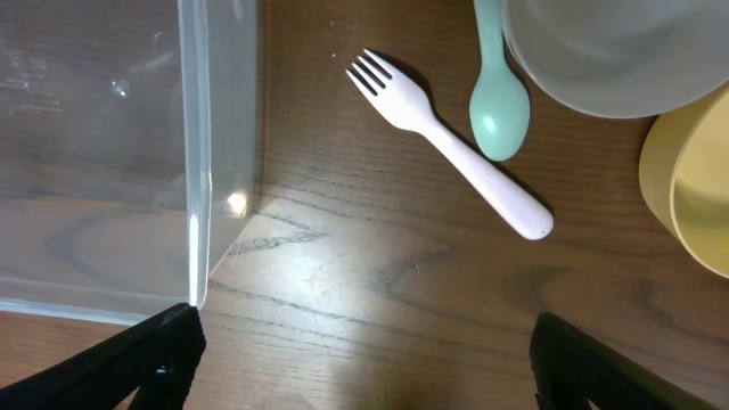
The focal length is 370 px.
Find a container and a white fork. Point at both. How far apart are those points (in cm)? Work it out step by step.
Container: at (128, 79), depth ~ 22.5 cm
White fork: at (401, 103), depth ~ 21.0 cm
Offset across the image ~ 16.7 cm
Depth offset = 22.5 - 21.0 = 1.5 cm
Distance = sqrt(offset across the image**2 + depth offset**2) = sqrt(16.7**2 + 1.5**2) = 16.8 cm
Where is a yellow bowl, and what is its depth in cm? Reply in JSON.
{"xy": [674, 158], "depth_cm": 17.7}
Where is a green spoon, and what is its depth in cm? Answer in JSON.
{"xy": [499, 98], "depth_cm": 20.7}
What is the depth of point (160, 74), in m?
0.223
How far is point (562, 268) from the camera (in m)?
0.245
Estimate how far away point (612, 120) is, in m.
0.214
